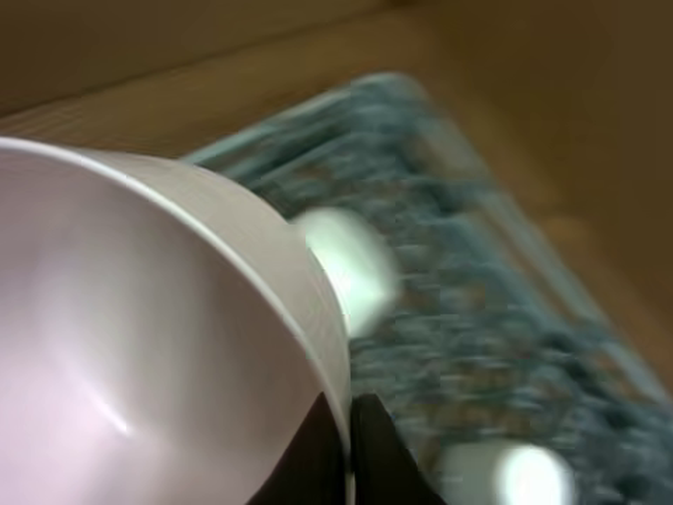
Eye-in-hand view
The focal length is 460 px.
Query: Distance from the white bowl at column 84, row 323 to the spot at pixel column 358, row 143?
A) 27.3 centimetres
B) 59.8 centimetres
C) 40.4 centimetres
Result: C
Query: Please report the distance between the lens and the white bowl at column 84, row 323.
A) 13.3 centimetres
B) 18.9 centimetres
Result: A
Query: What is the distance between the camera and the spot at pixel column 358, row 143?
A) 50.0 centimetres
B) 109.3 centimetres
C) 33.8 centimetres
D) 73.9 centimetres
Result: A
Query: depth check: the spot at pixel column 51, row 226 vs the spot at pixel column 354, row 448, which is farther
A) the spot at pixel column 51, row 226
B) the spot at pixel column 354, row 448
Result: A
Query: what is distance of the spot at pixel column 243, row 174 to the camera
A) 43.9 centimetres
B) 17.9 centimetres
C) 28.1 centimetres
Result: A
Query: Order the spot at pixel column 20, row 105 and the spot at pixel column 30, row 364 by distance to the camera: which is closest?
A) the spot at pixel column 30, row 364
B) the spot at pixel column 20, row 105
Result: A
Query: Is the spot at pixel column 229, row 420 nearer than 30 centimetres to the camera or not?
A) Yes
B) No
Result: A
